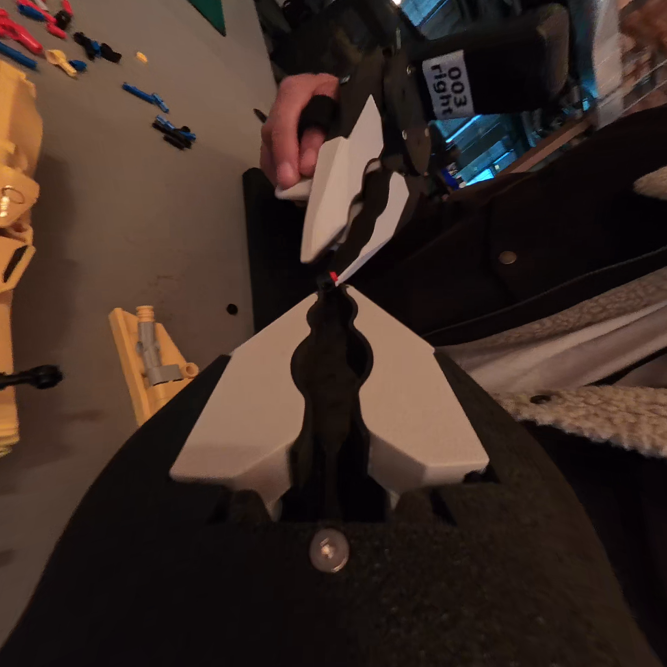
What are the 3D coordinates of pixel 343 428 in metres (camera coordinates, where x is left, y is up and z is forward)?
(-0.007, -0.063, 0.221)

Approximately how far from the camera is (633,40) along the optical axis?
3.384 m

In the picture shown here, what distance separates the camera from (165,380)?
0.512 feet

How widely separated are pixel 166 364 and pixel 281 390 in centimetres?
11.0

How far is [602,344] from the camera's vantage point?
25.9cm

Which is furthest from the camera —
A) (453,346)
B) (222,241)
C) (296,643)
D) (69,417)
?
(453,346)

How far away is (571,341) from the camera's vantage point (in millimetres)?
268

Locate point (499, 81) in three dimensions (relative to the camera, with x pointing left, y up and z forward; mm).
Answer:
(-94, 144, 180)

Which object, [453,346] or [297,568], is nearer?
[297,568]

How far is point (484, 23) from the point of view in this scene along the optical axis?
17.5 centimetres

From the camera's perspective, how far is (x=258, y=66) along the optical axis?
594mm

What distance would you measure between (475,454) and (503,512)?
1.2cm

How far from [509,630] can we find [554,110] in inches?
246.26

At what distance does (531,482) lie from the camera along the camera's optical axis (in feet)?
0.208

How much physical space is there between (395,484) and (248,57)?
753mm

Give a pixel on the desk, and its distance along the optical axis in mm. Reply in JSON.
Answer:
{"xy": [150, 185], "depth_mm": 231}

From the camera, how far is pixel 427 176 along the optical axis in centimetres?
345.5
